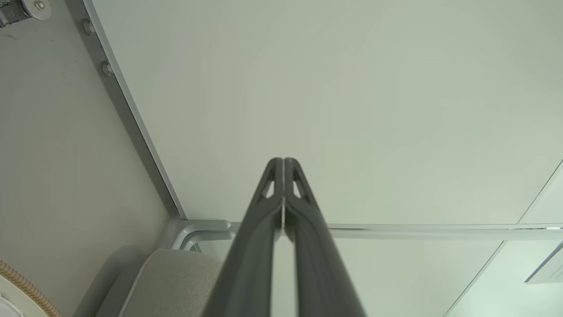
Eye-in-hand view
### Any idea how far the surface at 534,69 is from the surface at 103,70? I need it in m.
Best guess: 0.987 meters.

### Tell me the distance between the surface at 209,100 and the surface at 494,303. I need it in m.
Somewhere around 1.492 meters.

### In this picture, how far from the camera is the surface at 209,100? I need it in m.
Somewhere near 0.612 meters.

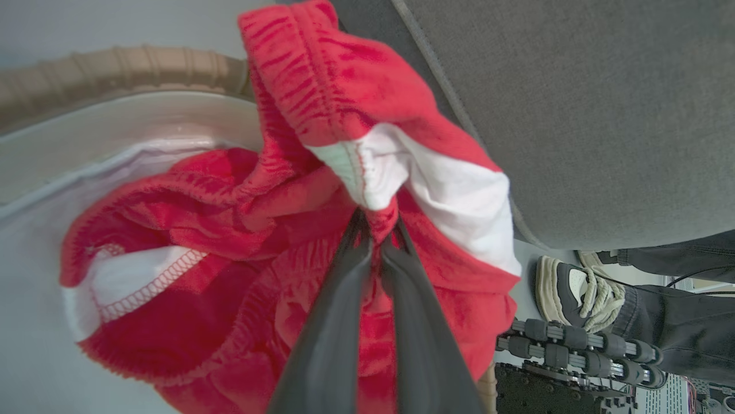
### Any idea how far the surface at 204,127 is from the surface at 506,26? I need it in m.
Best guess: 0.186 meters.

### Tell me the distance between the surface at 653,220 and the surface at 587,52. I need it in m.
Somewhere around 0.151 meters.

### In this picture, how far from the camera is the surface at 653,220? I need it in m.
Somewhere near 0.214 meters.

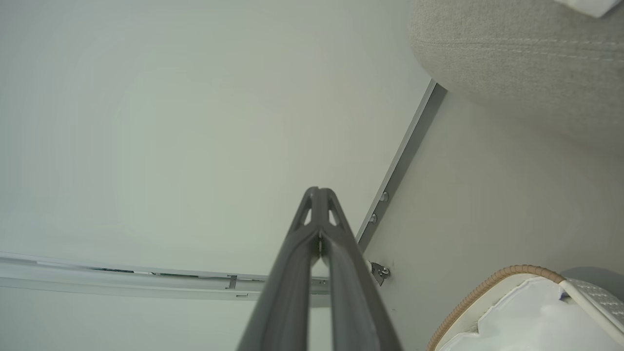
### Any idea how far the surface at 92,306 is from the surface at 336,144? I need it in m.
Best guess: 0.798 meters.

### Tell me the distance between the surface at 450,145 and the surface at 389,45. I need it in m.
Somewhere around 0.297 meters.

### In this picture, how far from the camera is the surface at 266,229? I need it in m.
Somewhere near 0.793 meters.

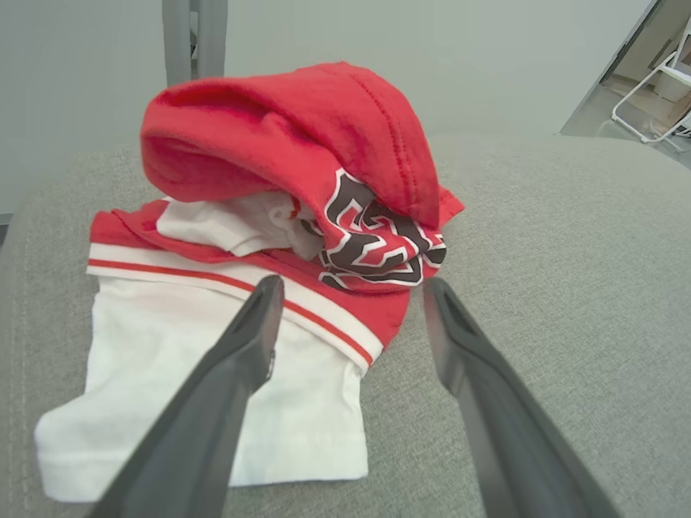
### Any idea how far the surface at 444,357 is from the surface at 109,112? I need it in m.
Best guess: 0.577 meters.

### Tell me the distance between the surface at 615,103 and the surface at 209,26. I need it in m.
Somewhere around 3.663 meters.

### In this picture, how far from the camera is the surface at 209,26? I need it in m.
Somewhere near 0.464 meters.

